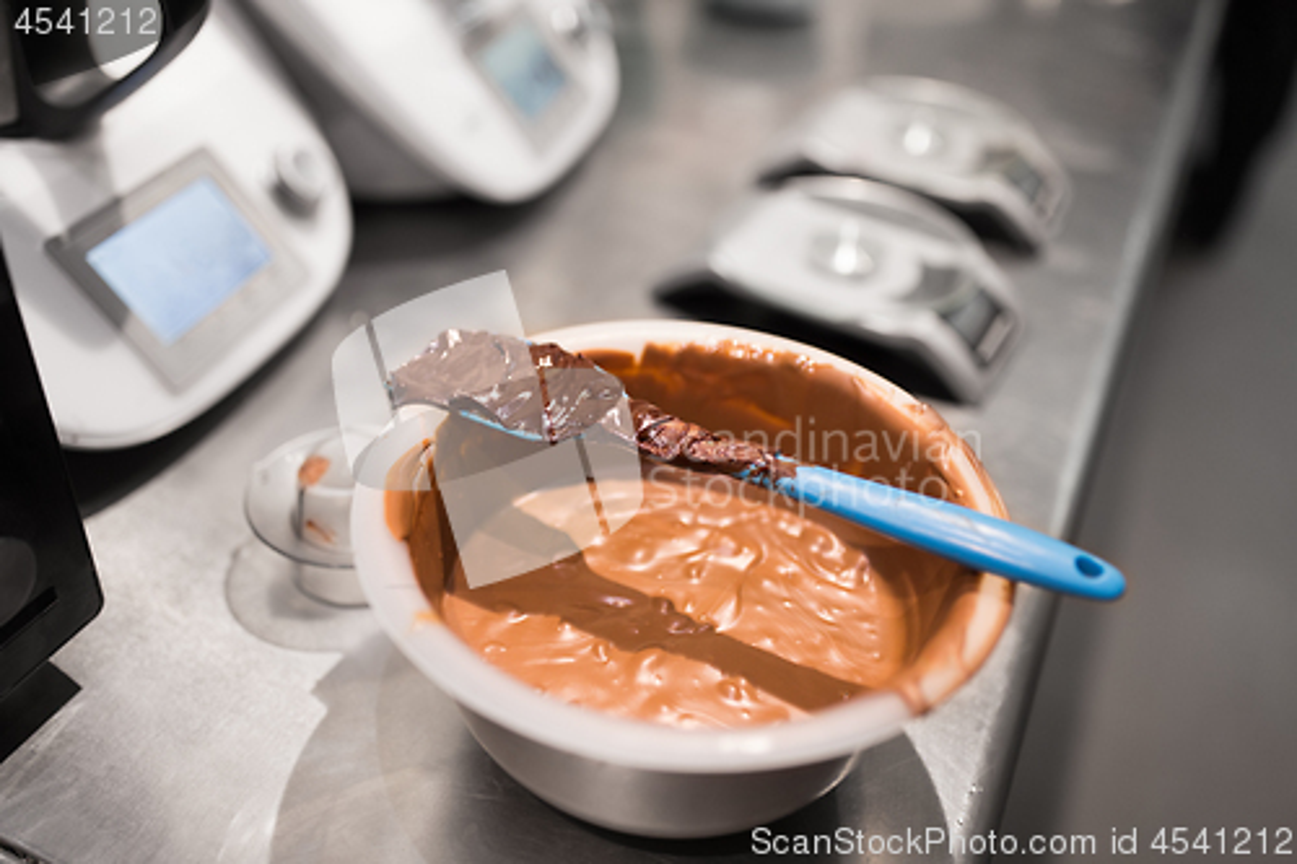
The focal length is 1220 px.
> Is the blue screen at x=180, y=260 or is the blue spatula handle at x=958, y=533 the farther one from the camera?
The blue screen lies farther out.
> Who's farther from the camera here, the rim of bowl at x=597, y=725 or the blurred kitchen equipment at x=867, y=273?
My answer is the blurred kitchen equipment.
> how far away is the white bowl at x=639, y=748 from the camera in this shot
Roughly 17.2 inches from the viewpoint.
